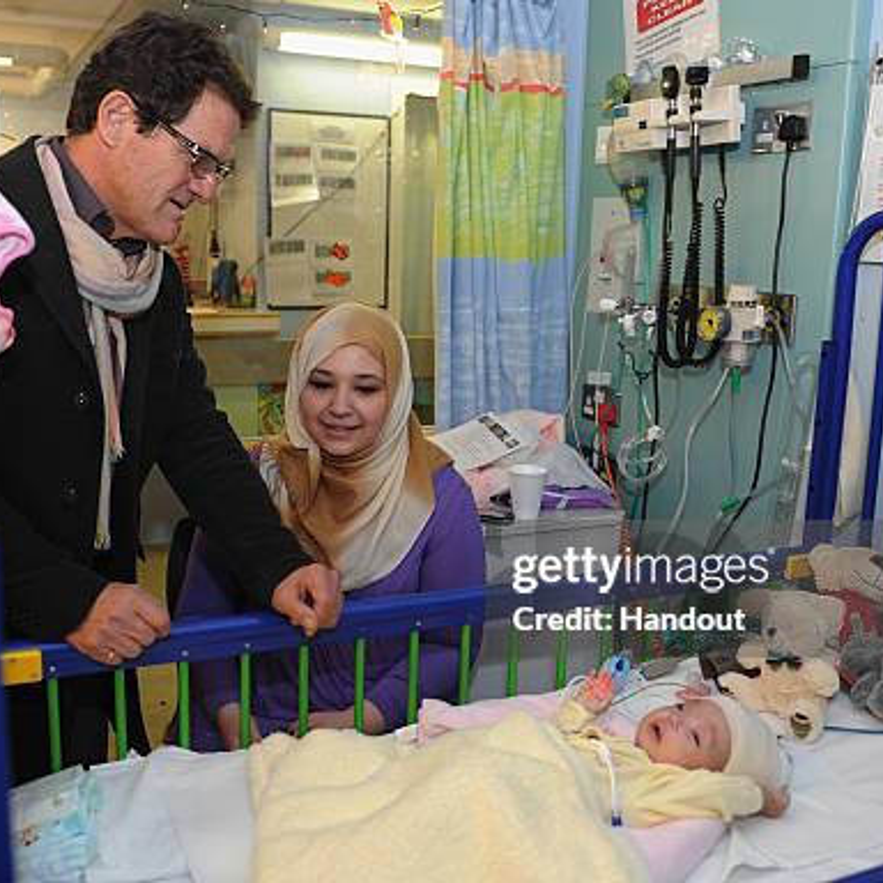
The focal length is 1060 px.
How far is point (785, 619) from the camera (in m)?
1.98
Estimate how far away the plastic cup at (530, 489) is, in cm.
264.1
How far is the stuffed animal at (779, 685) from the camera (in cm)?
187.5
